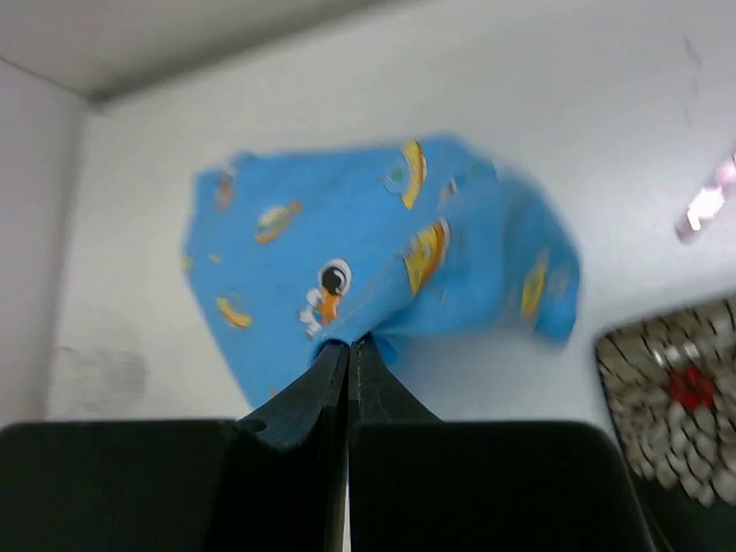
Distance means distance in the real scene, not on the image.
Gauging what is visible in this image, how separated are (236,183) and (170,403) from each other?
0.279 m

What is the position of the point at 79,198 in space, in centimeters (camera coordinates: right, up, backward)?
(-46.5, 13.0, -72.0)

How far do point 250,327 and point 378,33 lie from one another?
0.334 m

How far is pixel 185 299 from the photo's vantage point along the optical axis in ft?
1.841

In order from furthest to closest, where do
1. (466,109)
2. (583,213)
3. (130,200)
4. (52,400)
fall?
(52,400) > (130,200) > (466,109) > (583,213)

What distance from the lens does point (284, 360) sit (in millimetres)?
456

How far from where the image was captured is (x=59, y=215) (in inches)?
28.93

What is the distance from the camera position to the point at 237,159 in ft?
1.779

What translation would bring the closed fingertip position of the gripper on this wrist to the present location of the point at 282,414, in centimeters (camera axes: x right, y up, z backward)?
(-1.0, -0.5, 6.8)

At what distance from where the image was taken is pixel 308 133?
493 mm

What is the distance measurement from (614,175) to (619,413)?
172 mm

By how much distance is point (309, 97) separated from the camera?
49.9 cm

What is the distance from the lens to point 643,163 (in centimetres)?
32.9

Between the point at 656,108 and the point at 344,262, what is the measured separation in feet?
0.905

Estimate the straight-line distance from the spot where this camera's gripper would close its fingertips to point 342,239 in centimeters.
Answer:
28.8

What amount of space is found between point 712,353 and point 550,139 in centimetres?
19.2

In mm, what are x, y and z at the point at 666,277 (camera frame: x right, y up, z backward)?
(207, 1, -314)

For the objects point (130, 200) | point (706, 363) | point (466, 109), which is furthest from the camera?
point (130, 200)

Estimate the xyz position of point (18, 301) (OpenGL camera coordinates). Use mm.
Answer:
(-540, -35, -690)

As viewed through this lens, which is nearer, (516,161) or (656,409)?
(656,409)

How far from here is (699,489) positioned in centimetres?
28.7

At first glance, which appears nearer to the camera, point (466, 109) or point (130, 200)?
point (466, 109)

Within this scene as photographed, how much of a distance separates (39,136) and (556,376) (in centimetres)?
81.5

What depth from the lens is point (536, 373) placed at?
35.0 centimetres

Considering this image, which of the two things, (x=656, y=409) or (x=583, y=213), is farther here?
(x=583, y=213)

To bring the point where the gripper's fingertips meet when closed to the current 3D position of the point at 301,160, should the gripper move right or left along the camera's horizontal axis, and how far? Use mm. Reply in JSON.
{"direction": "left", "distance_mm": 68}

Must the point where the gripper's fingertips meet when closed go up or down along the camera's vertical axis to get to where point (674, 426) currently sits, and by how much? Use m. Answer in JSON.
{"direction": "down", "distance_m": 0.077}
